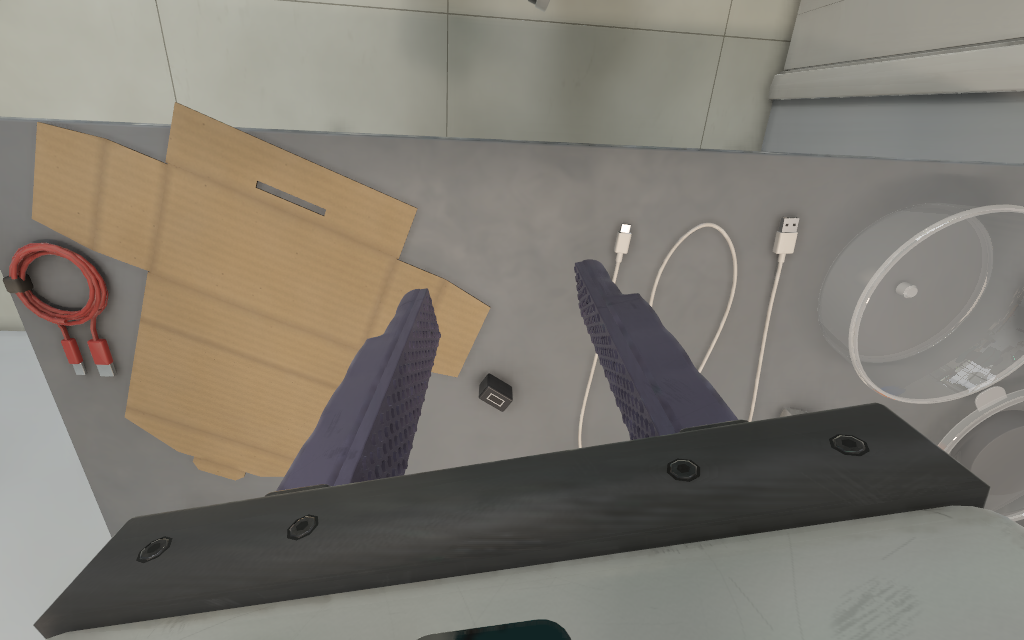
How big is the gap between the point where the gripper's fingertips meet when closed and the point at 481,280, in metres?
0.197

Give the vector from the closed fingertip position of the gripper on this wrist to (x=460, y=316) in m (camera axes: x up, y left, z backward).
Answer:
(-0.006, 0.042, -0.205)

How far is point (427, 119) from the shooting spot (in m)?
1.083

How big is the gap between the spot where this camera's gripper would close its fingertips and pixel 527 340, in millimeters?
221

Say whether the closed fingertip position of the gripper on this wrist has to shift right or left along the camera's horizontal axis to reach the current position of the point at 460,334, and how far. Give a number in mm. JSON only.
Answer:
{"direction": "left", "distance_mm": 43}

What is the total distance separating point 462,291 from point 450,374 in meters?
0.083

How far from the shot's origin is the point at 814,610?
4.9 cm

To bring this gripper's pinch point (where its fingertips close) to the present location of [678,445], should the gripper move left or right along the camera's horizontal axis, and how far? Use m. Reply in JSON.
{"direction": "right", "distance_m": 0.029}

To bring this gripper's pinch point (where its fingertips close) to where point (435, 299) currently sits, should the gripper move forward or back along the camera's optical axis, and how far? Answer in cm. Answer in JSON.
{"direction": "forward", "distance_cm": 19.8}

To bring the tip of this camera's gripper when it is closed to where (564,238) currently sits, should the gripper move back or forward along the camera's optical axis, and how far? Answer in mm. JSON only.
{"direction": "forward", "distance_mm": 181}

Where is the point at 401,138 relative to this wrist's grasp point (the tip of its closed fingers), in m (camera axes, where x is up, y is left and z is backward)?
(0.128, 0.080, -0.147)

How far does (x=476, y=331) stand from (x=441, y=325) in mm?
31

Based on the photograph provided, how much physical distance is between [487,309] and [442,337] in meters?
0.049

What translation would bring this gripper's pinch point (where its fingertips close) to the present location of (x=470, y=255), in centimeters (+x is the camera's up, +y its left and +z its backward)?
(4.5, 3.2, -18.5)

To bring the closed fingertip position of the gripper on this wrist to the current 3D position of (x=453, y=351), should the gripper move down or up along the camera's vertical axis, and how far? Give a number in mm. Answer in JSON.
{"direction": "down", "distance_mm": 37}

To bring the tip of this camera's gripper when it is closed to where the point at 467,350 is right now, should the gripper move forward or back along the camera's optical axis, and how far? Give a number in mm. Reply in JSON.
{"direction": "forward", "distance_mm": 219}

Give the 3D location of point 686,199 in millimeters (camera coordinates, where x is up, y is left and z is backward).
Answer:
(97, -140, -379)

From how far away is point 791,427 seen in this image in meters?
0.074

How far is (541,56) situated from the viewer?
1.038m

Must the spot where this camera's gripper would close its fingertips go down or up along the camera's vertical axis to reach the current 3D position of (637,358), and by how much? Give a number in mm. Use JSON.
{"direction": "down", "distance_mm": 19}
